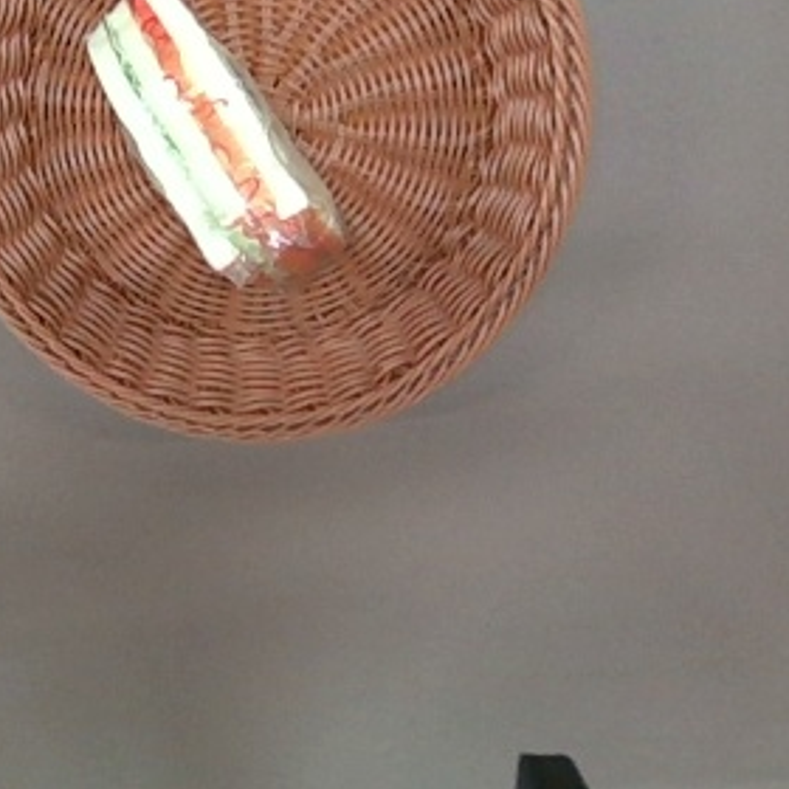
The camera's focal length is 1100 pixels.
[request] To describe the sandwich compared to the round reddish-brown wicker basket @ (418, 43) in real life, which word is accurate, bigger or smaller?
[reply] Smaller
[request] Would someone be mistaken to describe the sandwich as bigger than the round reddish-brown wicker basket @ (418, 43)?
[reply] Yes
